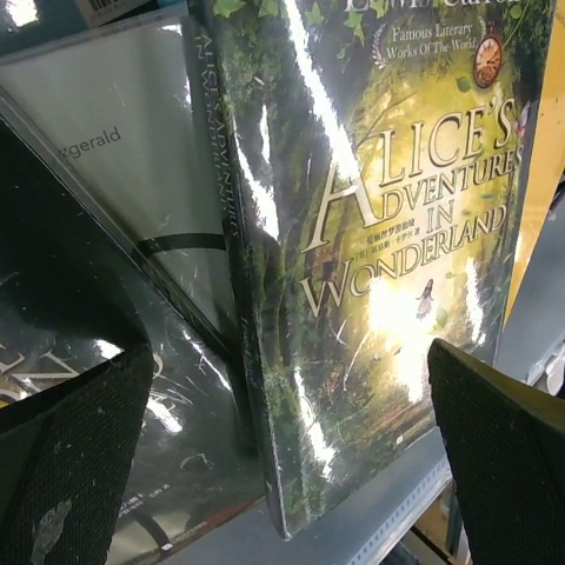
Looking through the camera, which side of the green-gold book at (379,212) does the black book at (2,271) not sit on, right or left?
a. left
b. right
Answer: b. right
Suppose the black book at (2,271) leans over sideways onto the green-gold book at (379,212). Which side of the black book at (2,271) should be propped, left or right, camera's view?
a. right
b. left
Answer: a. right
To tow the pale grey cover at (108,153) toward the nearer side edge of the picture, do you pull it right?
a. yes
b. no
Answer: b. no
